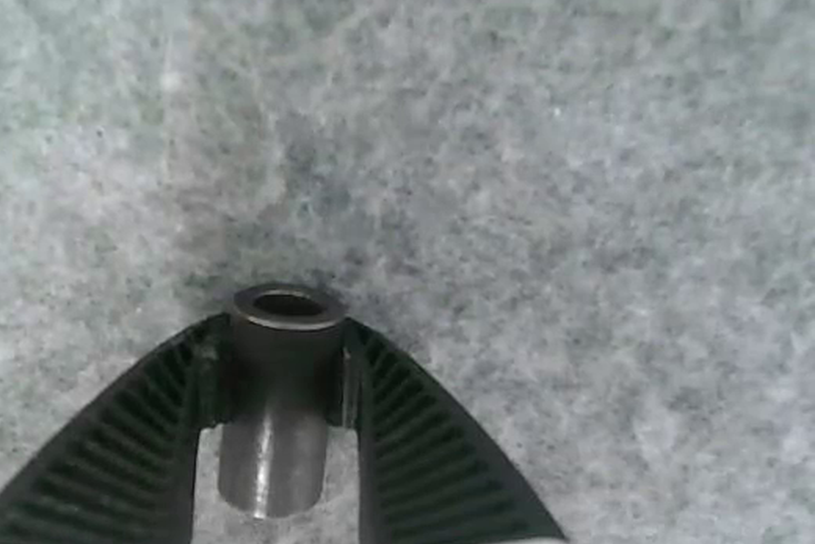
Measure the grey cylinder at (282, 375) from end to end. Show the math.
True size: about 3.7 cm
Endpoints: (273, 516), (288, 284)
Size in pixels = sqrt((288 - 273)^2 + (516 - 284)^2) = 232 px
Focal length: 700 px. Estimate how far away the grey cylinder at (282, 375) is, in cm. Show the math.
Depth = focal length * true size / size in pixels = 700 * 3.7 / 232 = 11.2 cm
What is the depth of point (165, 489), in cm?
8.8
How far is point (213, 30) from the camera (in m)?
0.109
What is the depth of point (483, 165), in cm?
11.5
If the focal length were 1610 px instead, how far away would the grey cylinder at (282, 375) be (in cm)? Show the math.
Depth = focal length * true size / size in pixels = 1610 * 3.7 / 232 = 25.7 cm
